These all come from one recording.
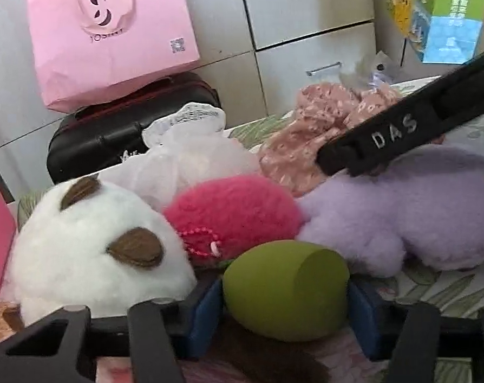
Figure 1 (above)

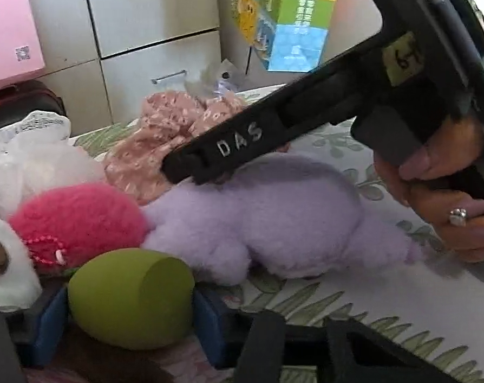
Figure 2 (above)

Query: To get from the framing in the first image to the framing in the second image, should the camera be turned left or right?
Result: right
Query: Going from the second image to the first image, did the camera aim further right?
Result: no
